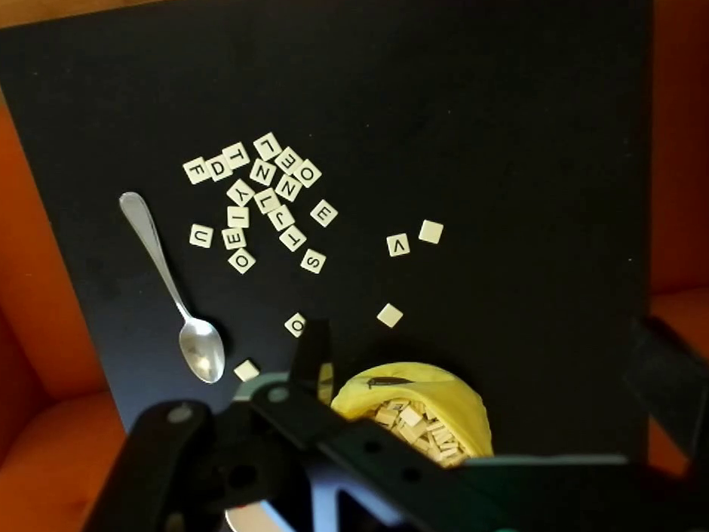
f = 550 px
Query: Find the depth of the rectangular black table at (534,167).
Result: ~489 mm
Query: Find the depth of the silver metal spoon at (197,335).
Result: ~550 mm
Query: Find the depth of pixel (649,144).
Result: ~477 mm
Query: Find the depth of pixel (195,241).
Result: ~524 mm
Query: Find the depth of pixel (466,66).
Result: ~465 mm
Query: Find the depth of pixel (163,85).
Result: ~481 mm
